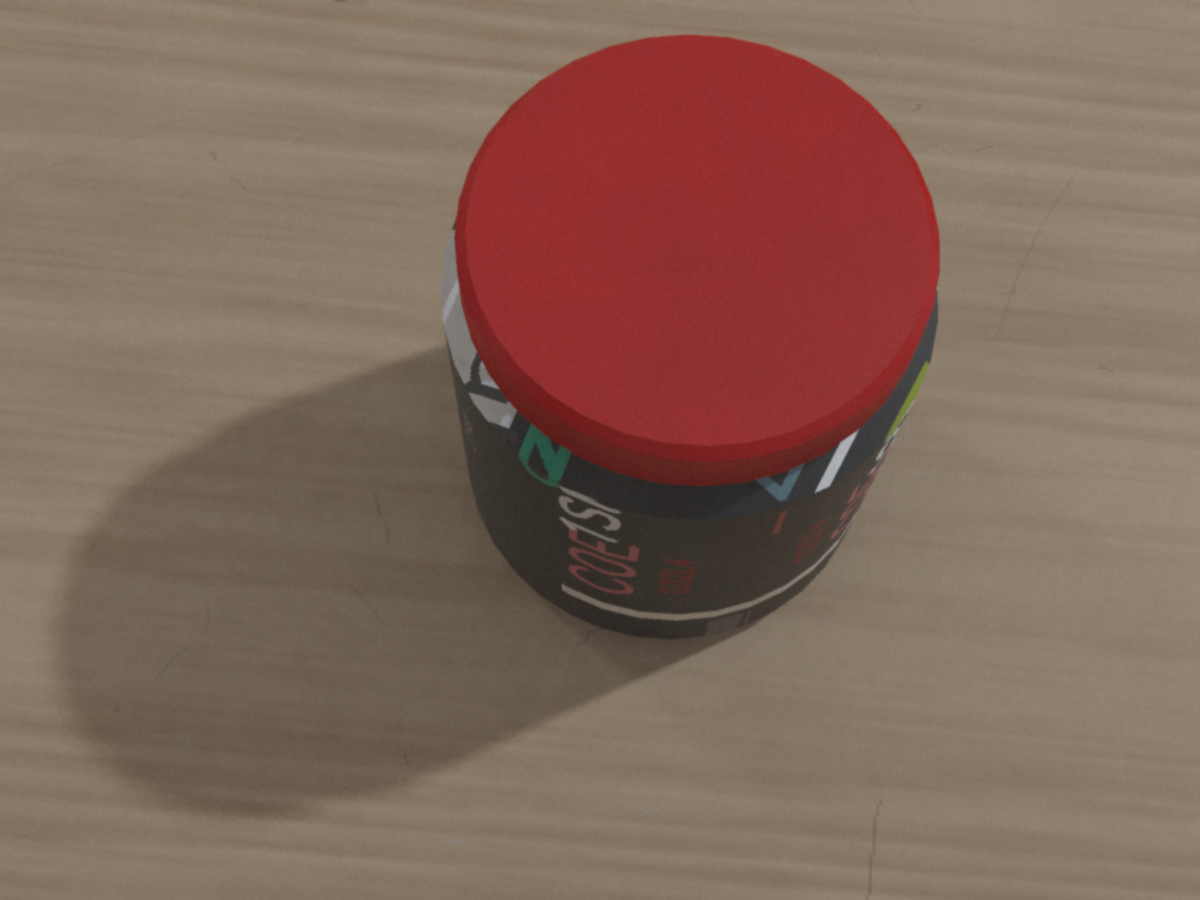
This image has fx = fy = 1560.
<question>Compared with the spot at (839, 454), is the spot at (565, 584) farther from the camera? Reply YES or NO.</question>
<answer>YES</answer>
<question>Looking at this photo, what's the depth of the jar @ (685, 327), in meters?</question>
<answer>Around 0.256 m</answer>
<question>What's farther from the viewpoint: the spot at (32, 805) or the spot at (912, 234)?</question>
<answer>The spot at (32, 805)</answer>
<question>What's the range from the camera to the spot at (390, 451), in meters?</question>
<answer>Around 0.359 m</answer>
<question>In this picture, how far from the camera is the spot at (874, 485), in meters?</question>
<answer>Around 0.358 m</answer>
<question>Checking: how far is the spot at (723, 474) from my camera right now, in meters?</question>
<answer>Around 0.255 m</answer>
